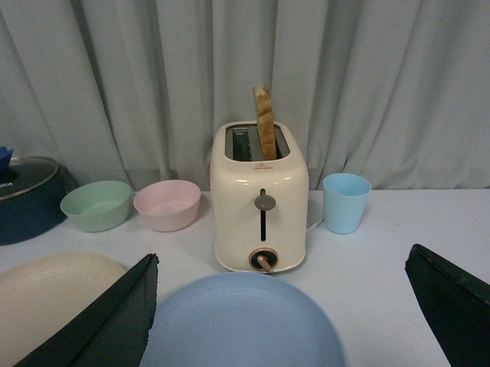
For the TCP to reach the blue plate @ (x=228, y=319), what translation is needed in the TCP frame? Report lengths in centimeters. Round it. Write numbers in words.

Three centimetres left, twenty-five centimetres down and sixteen centimetres forward.

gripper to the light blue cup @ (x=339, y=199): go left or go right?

Right.

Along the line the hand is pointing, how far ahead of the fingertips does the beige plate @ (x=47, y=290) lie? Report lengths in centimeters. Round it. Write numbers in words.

Twenty-one centimetres.

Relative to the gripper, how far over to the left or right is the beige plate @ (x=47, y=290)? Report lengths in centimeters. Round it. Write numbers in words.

Twenty-eight centimetres left.

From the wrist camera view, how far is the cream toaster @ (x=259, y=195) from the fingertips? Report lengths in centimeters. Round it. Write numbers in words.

Twenty-six centimetres.

